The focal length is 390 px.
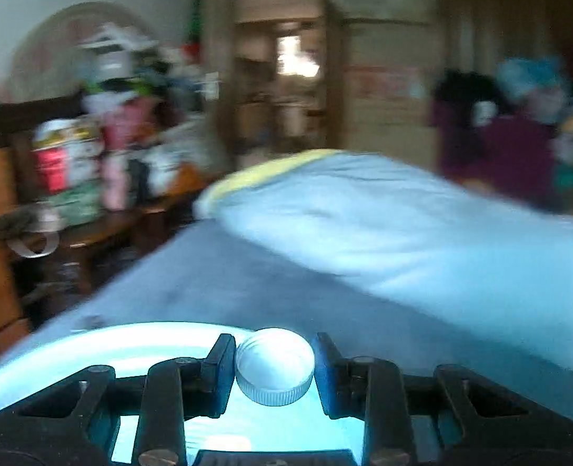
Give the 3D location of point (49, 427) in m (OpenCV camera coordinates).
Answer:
(-0.047, 0.038, 0.060)

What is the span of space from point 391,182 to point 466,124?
88.4 centimetres

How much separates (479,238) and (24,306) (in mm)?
1480

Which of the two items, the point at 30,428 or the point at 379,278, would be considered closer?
the point at 30,428

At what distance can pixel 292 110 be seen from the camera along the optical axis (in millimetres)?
2939

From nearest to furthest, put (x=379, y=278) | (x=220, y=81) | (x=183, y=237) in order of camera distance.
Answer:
(x=379, y=278) < (x=183, y=237) < (x=220, y=81)

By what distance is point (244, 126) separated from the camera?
2.812 m

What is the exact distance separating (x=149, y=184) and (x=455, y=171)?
1.365 m

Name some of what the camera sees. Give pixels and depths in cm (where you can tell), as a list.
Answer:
- pale blue basin [68,361]
- grey-blue bed sheet [320,288]: 74.2 cm
- round white cap [274,372]: 11.9 cm
- light blue duvet [452,236]: 67.6 cm

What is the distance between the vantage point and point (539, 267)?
549 mm

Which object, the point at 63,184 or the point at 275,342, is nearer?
the point at 275,342

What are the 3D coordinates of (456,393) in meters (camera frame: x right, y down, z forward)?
(0.039, 0.036, 0.079)

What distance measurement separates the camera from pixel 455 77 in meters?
1.668

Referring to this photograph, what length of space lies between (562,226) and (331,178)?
0.566 metres

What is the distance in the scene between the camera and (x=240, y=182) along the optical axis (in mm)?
1122

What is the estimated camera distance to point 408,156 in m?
1.702

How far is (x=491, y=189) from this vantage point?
5.070ft

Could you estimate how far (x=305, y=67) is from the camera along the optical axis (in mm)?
2719
